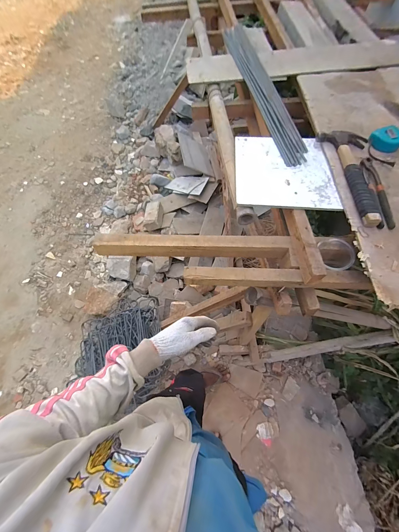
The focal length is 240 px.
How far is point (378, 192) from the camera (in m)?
0.595
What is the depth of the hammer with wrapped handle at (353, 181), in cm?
63.1
